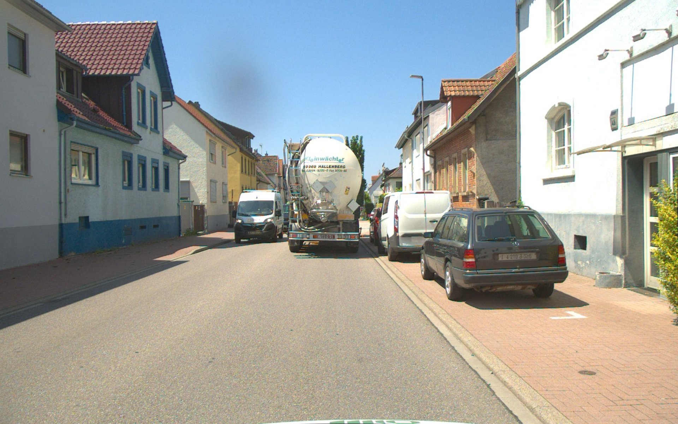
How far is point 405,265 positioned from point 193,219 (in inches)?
913

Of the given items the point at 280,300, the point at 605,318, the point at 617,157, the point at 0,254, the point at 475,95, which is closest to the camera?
the point at 605,318

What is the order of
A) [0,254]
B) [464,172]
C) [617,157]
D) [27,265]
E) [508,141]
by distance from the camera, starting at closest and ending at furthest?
[617,157], [0,254], [27,265], [508,141], [464,172]

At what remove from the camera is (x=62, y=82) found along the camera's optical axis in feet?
68.8

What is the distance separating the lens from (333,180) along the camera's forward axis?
18.0 meters

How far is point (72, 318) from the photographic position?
27.5 ft

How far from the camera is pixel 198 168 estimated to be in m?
39.5

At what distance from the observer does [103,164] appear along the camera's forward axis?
21278 millimetres

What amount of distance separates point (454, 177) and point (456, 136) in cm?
194

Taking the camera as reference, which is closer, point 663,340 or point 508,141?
point 663,340

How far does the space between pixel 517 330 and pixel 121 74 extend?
21.4 meters

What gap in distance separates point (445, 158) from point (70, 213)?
1691 cm

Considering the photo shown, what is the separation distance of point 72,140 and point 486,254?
1528cm

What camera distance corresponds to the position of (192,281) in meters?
12.6

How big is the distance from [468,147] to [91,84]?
15966mm

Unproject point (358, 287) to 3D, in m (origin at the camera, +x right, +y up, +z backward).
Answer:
(0.29, -1.52, -11.58)

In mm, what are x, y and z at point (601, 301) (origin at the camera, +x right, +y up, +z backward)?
(4014, -1383, -8891)

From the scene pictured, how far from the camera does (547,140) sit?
14.0 m

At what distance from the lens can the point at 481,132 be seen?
21171 millimetres

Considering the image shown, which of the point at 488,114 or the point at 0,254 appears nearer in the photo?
the point at 0,254

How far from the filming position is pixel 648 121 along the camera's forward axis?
9.41m

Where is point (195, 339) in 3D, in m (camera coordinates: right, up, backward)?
(-1.77, -1.47, -6.74)

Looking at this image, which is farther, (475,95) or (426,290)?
(475,95)
